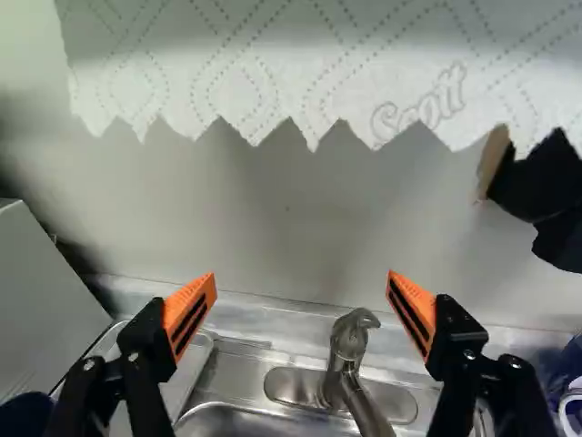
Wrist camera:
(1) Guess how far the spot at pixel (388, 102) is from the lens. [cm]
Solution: 6.8 cm
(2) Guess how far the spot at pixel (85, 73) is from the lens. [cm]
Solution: 7.9 cm
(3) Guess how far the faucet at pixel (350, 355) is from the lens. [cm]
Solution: 27.6 cm
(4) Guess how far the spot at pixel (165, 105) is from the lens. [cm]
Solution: 7.8 cm
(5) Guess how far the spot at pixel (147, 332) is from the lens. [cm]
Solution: 10.4 cm
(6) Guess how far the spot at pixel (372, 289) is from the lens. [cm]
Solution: 37.8 cm
